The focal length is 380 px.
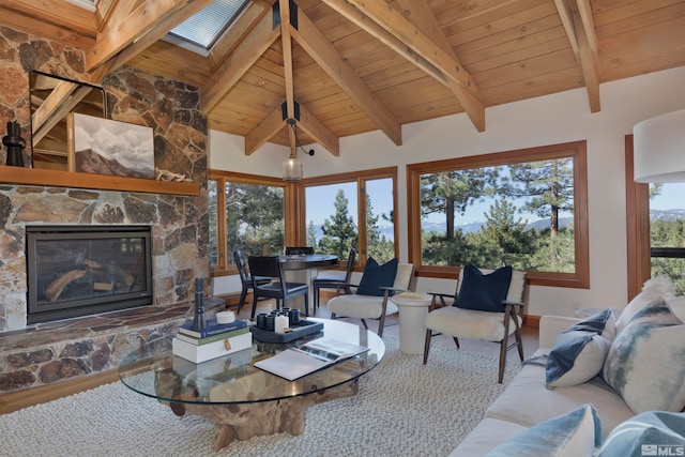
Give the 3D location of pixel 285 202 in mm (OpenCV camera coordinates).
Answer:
(-1017, -456, 6676)

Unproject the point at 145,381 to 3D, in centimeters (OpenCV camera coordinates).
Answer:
(-96, 75, 184)

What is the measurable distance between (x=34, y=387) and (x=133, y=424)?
1258 mm

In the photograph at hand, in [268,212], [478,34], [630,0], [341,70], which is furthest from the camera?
[268,212]

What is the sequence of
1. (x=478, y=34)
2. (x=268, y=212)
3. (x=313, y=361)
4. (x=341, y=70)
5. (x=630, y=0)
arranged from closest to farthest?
(x=313, y=361) → (x=630, y=0) → (x=478, y=34) → (x=341, y=70) → (x=268, y=212)

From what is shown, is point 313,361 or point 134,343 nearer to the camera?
point 313,361

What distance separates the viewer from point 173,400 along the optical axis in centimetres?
163

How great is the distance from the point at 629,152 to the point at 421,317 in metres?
2.66

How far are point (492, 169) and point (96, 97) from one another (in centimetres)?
454

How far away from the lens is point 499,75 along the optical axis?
13.5 ft

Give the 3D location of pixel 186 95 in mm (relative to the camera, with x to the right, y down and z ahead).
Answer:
(-1955, -1666, 4719)

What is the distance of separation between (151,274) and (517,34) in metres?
4.58

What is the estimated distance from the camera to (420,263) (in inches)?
209

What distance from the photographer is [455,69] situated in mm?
3889

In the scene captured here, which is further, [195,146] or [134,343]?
[195,146]

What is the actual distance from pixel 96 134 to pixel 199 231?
1546 millimetres

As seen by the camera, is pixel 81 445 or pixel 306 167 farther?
pixel 306 167

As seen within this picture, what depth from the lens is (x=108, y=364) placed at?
3.28 meters

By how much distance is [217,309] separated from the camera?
442 centimetres

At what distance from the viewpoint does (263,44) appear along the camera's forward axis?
4039mm

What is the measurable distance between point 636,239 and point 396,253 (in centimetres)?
277

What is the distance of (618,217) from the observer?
12.6ft

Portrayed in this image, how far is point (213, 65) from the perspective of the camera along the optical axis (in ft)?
15.4
